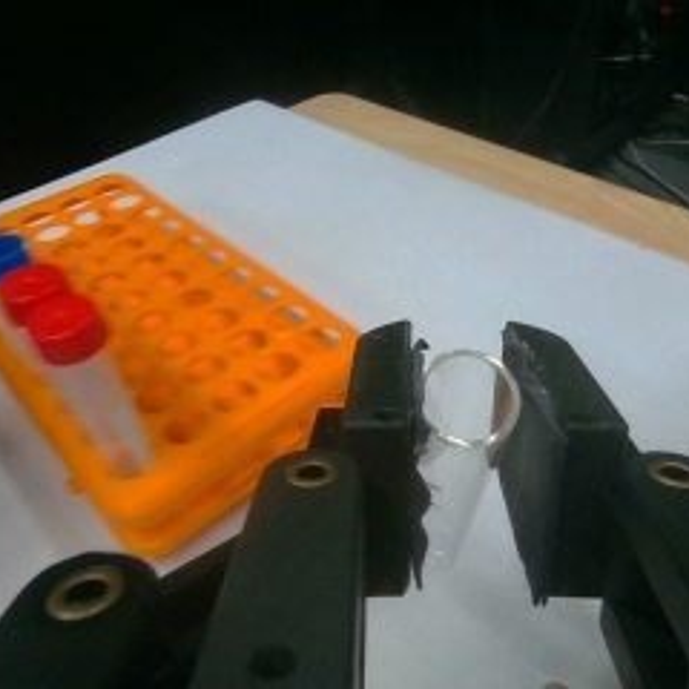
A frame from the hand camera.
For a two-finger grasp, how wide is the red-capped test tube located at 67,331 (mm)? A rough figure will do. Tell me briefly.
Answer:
That'd be about 17mm.
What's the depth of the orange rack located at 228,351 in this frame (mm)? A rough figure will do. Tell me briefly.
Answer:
I'd estimate 270mm.
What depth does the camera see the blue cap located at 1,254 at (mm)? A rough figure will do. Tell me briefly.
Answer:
Looks like 199mm.
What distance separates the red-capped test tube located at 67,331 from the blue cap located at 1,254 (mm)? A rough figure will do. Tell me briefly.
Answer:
Somewhere around 52mm.
